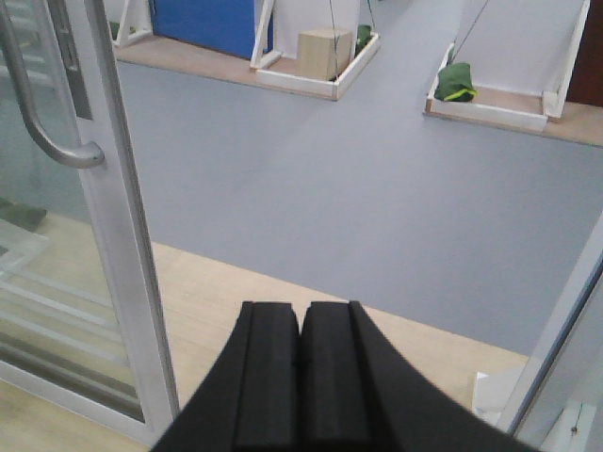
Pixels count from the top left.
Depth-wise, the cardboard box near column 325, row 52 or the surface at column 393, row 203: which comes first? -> The surface at column 393, row 203.
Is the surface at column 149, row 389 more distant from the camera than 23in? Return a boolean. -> True
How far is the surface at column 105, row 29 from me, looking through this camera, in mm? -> Around 529mm.
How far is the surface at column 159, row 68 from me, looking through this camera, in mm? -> Around 3108mm.
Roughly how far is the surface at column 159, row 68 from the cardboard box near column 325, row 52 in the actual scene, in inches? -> Around 44.7in.
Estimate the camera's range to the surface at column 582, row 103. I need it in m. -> Around 2.882m.
